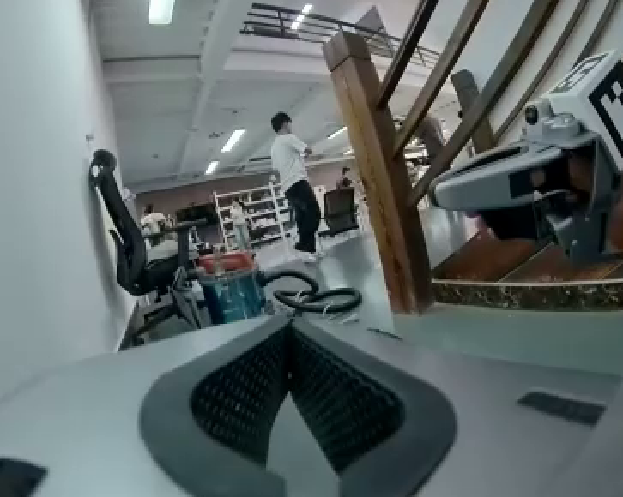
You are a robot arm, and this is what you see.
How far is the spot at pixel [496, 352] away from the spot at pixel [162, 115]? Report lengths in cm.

478 cm

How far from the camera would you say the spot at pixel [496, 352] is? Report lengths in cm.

72 cm

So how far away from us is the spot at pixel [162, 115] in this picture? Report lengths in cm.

346 cm

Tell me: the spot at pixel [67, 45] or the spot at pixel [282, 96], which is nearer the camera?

The spot at pixel [67, 45]

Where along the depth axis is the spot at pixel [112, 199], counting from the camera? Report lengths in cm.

117 cm

